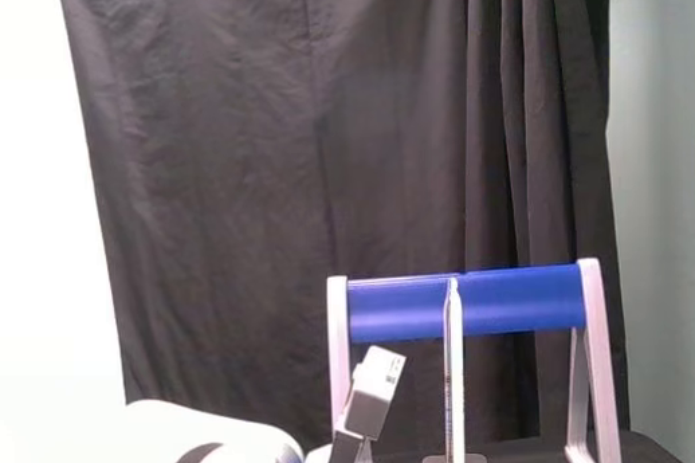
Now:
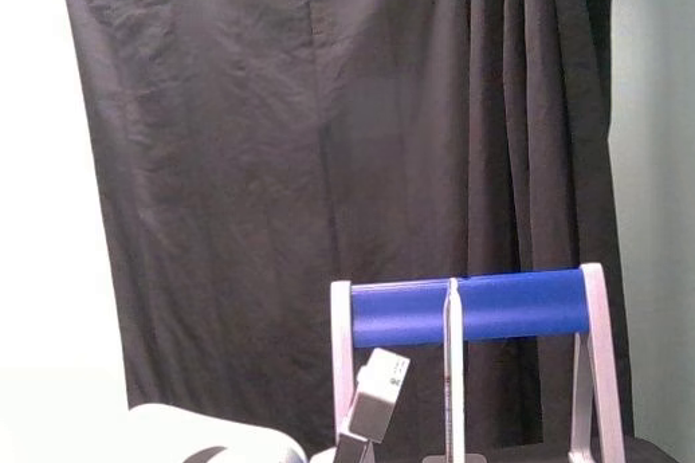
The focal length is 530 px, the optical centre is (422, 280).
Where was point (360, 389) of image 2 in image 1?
[356, 387]
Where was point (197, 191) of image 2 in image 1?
[193, 184]
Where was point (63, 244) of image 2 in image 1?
[58, 238]
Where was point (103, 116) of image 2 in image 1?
[97, 108]
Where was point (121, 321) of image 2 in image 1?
[117, 315]
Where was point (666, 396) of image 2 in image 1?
[662, 390]
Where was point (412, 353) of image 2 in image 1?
[408, 350]
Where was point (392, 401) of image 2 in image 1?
[388, 399]
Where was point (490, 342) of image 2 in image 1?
[487, 337]
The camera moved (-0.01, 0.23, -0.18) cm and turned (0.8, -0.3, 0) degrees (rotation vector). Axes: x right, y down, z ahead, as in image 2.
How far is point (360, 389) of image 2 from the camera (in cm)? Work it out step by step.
In image 1: (356, 387)
Lens distortion: small
Corrected for the turn = (356, 387) rotated by (-0.8, 0.3, 0) degrees = (359, 395)
Disparity in y = 395 - 389 = 6 px, too small to triangulate
Depth by eye: about 30.4 cm
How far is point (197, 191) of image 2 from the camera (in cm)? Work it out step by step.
In image 1: (193, 184)
Lens distortion: small
Corrected for the turn = (193, 184) rotated by (-0.8, 0.3, 0) degrees = (197, 192)
Disparity in y = 192 - 191 = 1 px, too small to triangulate
Depth by eye: about 138.5 cm
